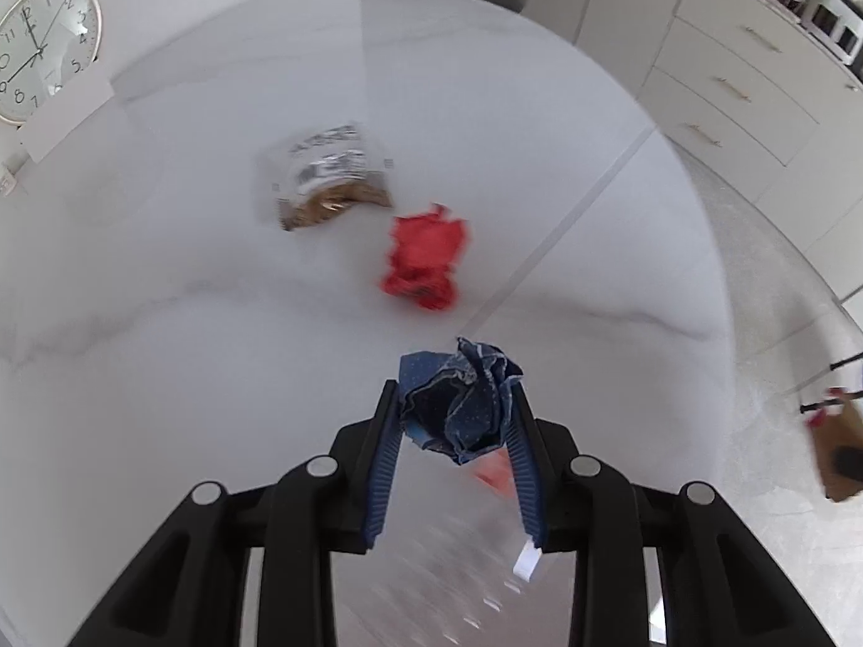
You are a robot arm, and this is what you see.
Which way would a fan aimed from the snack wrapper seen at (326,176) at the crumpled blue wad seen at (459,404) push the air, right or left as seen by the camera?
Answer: Right.
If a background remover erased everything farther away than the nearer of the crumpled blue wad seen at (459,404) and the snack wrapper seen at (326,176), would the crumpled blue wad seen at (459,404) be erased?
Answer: No.
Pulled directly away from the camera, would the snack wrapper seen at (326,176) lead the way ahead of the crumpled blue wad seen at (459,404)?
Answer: Yes.
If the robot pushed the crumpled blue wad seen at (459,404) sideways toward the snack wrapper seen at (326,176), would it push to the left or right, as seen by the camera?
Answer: Left.
